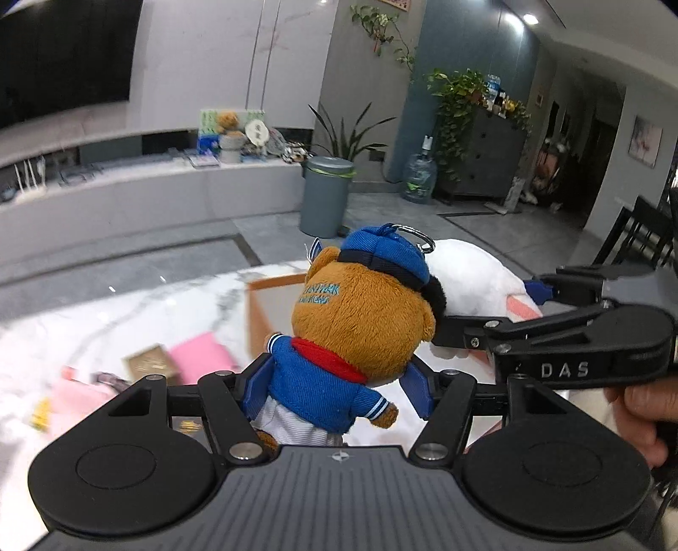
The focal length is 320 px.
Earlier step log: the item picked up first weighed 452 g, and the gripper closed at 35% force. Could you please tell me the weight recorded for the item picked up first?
The item picked up first weighed 452 g.
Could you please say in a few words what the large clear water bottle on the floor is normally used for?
Storing drinking water
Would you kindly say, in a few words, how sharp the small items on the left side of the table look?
Blurry and out of focus
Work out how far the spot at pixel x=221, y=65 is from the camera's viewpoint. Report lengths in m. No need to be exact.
Around 1.4 m
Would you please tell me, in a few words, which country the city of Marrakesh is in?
Morocco
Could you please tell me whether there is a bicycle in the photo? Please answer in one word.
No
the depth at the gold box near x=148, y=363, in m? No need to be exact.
Around 0.3 m
